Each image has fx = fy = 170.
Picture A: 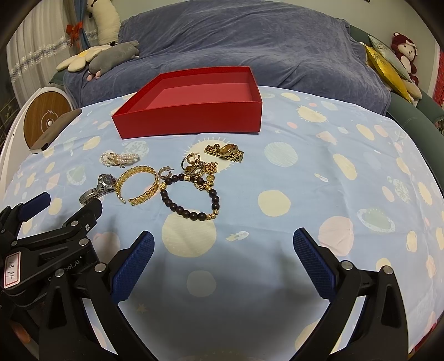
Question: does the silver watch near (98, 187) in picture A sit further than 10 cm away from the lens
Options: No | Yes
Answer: Yes

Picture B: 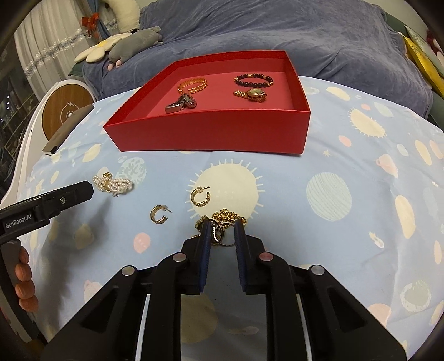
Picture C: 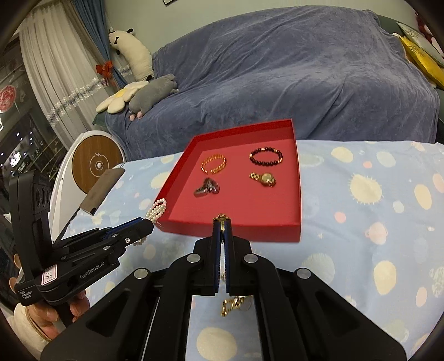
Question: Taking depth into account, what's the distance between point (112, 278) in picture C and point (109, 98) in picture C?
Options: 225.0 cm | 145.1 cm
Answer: 145.1 cm

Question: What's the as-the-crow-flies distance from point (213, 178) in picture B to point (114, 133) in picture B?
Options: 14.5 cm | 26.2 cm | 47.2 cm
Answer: 14.5 cm

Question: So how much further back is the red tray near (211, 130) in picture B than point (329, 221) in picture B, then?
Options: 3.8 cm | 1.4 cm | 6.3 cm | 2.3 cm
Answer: 3.8 cm

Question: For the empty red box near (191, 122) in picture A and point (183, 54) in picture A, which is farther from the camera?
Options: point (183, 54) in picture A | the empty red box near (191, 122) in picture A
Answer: point (183, 54) in picture A

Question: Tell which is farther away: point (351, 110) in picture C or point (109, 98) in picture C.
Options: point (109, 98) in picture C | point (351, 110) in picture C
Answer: point (109, 98) in picture C

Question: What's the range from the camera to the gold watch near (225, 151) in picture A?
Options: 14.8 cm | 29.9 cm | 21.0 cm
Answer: 21.0 cm

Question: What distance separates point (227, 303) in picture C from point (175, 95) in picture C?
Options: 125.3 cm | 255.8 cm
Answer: 125.3 cm

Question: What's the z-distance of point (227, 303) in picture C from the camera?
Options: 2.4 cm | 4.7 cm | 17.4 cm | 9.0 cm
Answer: 17.4 cm

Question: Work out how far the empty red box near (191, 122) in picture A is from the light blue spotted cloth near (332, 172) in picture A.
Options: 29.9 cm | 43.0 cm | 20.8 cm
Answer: 20.8 cm

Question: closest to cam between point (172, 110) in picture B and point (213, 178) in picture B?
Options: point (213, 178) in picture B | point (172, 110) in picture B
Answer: point (213, 178) in picture B

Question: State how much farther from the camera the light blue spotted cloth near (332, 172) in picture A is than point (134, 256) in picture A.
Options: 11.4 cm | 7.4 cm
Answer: 11.4 cm

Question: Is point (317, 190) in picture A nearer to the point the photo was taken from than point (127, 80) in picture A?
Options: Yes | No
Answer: Yes

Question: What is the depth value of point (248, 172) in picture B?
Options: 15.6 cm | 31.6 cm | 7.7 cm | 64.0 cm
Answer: 15.6 cm

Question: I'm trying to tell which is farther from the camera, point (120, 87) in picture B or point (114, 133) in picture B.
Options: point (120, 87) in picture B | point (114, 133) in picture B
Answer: point (120, 87) in picture B

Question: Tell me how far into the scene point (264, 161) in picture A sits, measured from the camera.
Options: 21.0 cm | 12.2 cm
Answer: 21.0 cm

